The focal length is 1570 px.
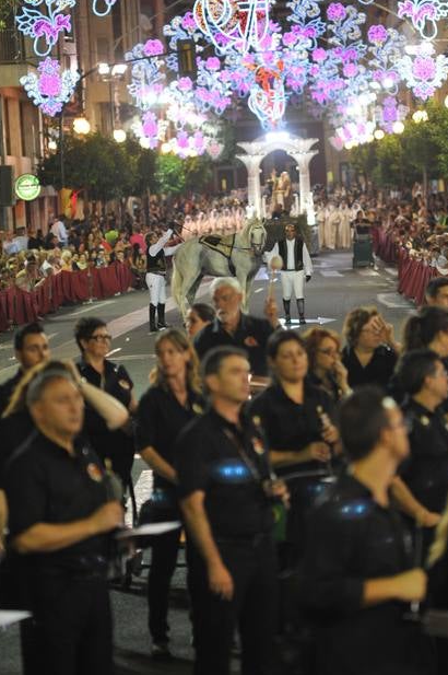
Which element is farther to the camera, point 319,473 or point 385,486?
point 319,473

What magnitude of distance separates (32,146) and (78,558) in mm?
53148

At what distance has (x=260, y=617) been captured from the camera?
693 centimetres

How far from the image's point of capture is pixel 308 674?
5320mm

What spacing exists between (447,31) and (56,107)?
2737 centimetres

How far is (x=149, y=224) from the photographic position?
5672cm

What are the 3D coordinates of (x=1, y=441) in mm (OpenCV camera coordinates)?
(-915, 427, 6501)

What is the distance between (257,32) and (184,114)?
56.1 ft

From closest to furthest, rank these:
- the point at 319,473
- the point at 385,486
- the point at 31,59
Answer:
the point at 385,486 → the point at 319,473 → the point at 31,59

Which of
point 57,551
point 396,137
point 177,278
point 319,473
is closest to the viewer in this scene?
point 57,551

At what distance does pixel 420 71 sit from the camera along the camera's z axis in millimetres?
40513

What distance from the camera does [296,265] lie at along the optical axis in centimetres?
2735

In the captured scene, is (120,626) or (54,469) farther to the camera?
(120,626)

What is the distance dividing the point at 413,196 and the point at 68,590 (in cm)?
6077

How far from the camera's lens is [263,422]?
7.69 meters

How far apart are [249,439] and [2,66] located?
148ft

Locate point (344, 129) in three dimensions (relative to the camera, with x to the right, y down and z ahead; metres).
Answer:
(5.82, -10.01, 75.56)

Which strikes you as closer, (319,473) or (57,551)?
(57,551)

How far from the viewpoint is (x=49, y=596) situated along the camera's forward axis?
603cm

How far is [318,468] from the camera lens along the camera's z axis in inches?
305

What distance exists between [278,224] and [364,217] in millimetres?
8802

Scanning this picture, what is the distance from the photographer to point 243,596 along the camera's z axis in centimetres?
683

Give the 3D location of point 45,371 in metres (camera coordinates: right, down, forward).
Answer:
(-0.71, 0.13, 6.29)
